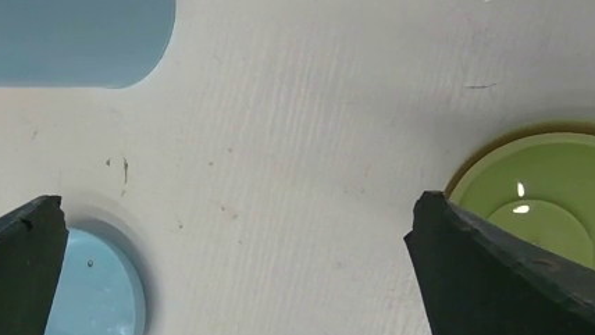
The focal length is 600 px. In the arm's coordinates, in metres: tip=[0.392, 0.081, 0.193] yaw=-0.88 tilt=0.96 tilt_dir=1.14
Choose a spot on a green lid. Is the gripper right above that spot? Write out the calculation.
Green lid: at (570, 182)
Going straight down, the gripper lands at: (426, 159)
Error right in the image ≈ 0.064 m
Error up in the image ≈ -0.007 m
Image right, in the arm's axes = (cos(yaw), sin(yaw)) = (cos(-0.88), sin(-0.88)) = (0.637, -0.771)
Image up, in the arm's axes = (-sin(yaw), cos(yaw)) = (0.771, 0.637)
Move = error right × image right + error up × image up = 0.064 × (0.637, -0.771) + (-0.007) × (0.771, 0.637) = (0.035, -0.054) m
Goal = tip + move = (0.392, 0.081) + (0.035, -0.054) = (0.427, 0.027) m
Distance to move = √(0.035² + (-0.054)²) = 0.064 m
Lined up (within 0.02 m)? 0.064 ≥ 0.02, so no
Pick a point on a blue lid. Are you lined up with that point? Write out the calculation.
Blue lid: at (99, 303)
Going straight down, the gripper lands at: (426, 159)
Error right in the image ≈ -0.222 m
Error up in the image ≈ -0.110 m
Image right, in the arm's axes = (cos(yaw), sin(yaw)) = (cos(-0.88), sin(-0.88)) = (0.637, -0.771)
Image up, in the arm's axes = (-sin(yaw), cos(yaw)) = (0.771, 0.637)
Move = error right × image right + error up × image up = -0.222 × (0.637, -0.771) + (-0.110) × (0.771, 0.637) = (-0.226, 0.101) m
Goal = tip + move = (0.392, 0.081) + (-0.226, 0.101) = (0.166, 0.182) m
Distance to move = √((-0.226)² + 0.101²) = 0.248 m
Lined up (within 0.02 m)? 0.248 ≥ 0.02, so no
